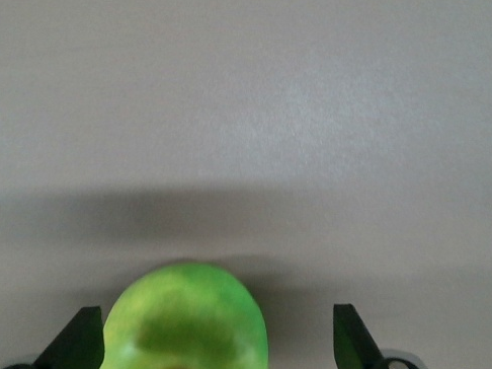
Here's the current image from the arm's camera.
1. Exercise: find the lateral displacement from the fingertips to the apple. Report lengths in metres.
left: 0.013
